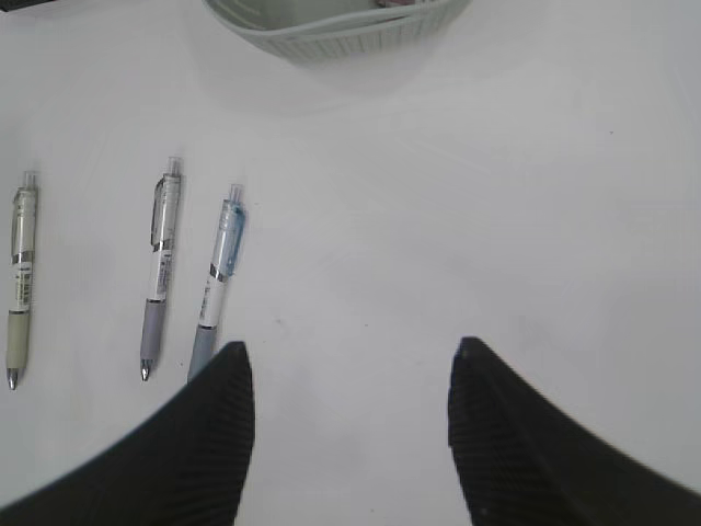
Lateral offset, tool tip to the pen holder at (296, 30)? No need to be exact. About 2 centimetres left, I think.
Seen from my wrist camera, is the pen holder at (296, 30) above or below my line, and how far? No need to be exact. Moving 6 centimetres up aligns it.
Going 30 centimetres along the direction the fingers point: short of the pen holder at (296, 30) still? no
